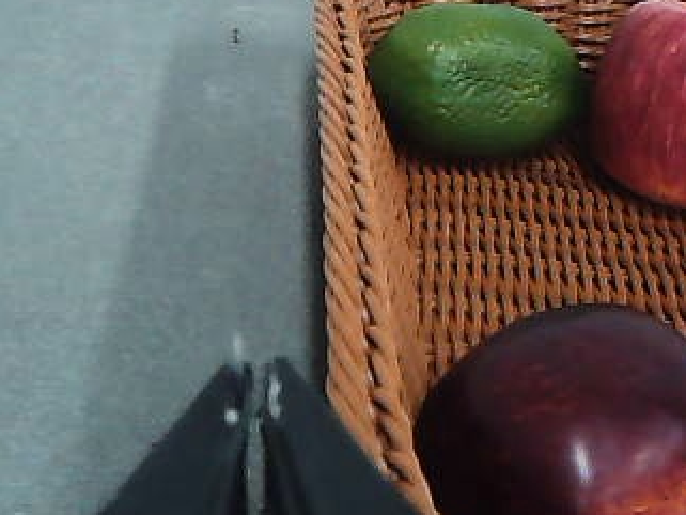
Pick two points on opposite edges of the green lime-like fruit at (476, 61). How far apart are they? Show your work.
Physical size ≈ 5.6 cm
Edges: (473, 3), (481, 157)
Size in the image = √((481 - 473)² + (157 - 3)²) = 154 px
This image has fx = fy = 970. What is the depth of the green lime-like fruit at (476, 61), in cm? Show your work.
Depth = focal length × physical size / size in the image = 970 × 5.6 / 154 = 35.3 cm
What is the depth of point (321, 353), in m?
0.293
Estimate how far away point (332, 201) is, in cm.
25.6
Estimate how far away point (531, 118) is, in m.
0.348
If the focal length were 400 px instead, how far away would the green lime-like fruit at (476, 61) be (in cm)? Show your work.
Depth = focal length × physical size / size in the image = 400 × 5.6 / 154 = 14.5 cm
